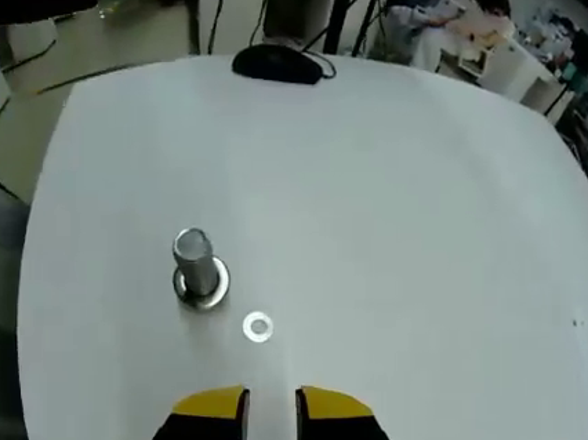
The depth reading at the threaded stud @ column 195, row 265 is 13 centimeters.
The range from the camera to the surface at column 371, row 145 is 30 centimeters.
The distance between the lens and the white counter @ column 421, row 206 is 26 centimeters.
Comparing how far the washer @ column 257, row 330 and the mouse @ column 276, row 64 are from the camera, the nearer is the washer.
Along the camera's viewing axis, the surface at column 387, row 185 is 27 centimeters out.
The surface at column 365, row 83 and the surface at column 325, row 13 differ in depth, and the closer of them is the surface at column 365, row 83.
